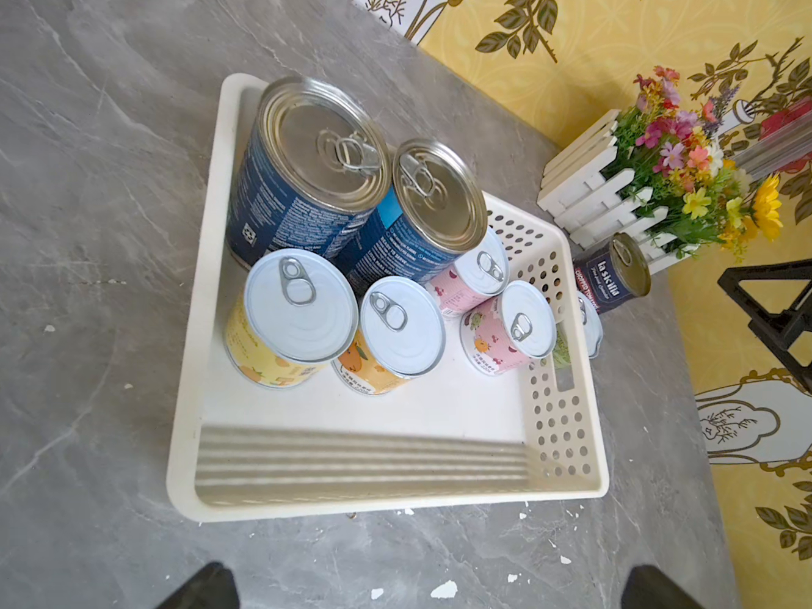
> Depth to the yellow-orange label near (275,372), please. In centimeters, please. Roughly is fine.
It's 27cm away.
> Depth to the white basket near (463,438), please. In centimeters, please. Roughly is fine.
It's 39cm away.
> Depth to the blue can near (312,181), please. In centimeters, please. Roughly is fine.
It's 24cm away.
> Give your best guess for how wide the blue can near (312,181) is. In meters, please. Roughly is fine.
It's about 0.08m across.
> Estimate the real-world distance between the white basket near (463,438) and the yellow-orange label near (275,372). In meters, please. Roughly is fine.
They're about 0.19m apart.
